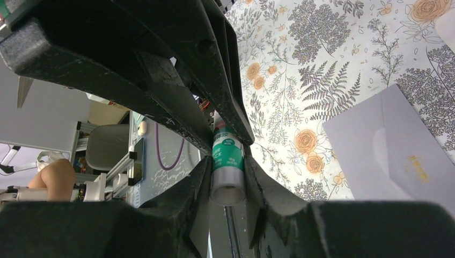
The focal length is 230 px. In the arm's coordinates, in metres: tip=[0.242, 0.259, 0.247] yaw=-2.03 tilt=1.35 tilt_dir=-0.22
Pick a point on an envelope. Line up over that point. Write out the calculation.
Envelope: pixel (395, 163)
Going straight down, the gripper lands at: (361, 191)
Error right in the picture ≈ 0.046 m
Error up in the picture ≈ 0.029 m
Picture right, in the arm's axes = (cos(yaw), sin(yaw)) = (cos(-2.03), sin(-2.03)) = (-0.443, -0.896)
Picture up, in the arm's axes = (-sin(yaw), cos(yaw)) = (0.896, -0.443)
Move = error right * picture right + error up * picture up = 0.046 * (-0.443, -0.896) + 0.029 * (0.896, -0.443) = (0.006, -0.054) m
Target = tip + move = (0.242, 0.259) + (0.006, -0.054) = (0.248, 0.205) m
Distance to move = sqrt(0.006^2 + (-0.054)^2) = 0.054 m
Lined up already (within 0.02 m)? 0.054 >= 0.02, so no
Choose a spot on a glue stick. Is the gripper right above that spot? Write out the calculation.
Glue stick: pixel (228, 193)
Going straight down, the gripper lands at: (361, 191)
Error right in the picture ≈ 0.015 m, after correcting for the viewing angle (in raw pixels, the point is left of the landing spot)
Error up in the picture ≈ -0.023 m
Picture right, in the arm's axes = (cos(yaw), sin(yaw)) = (cos(-2.03), sin(-2.03)) = (-0.443, -0.896)
Picture up, in the arm's axes = (-sin(yaw), cos(yaw)) = (0.896, -0.443)
Move = error right * picture right + error up * picture up = 0.015 * (-0.443, -0.896) + (-0.023) * (0.896, -0.443) = (-0.027, -0.003) m
Target = tip + move = (0.242, 0.259) + (-0.027, -0.003) = (0.215, 0.256) m
Distance to move = sqrt((-0.027)^2 + (-0.003)^2) = 0.027 m
Lined up (within 0.02 m)? 0.027 >= 0.02, so no
